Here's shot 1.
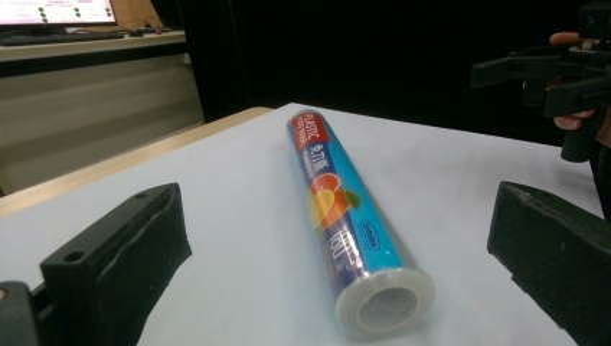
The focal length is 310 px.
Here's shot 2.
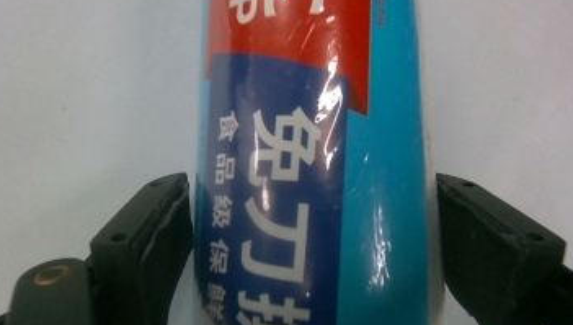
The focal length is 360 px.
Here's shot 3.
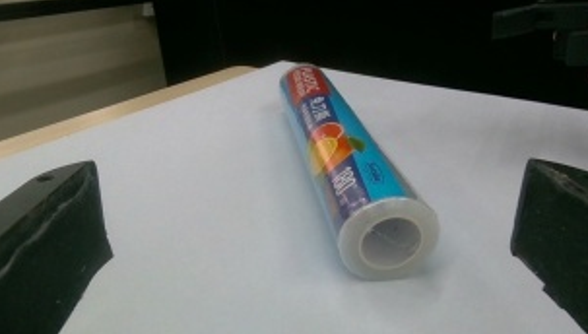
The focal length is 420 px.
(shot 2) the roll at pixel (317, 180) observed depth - 6.2 cm
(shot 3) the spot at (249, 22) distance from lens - 120.8 cm
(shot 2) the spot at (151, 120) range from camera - 11.6 cm
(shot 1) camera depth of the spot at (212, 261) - 25.6 cm
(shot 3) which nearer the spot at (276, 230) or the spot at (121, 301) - the spot at (121, 301)
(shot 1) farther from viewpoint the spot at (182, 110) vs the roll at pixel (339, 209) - the spot at (182, 110)
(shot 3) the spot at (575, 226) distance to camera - 7.9 cm
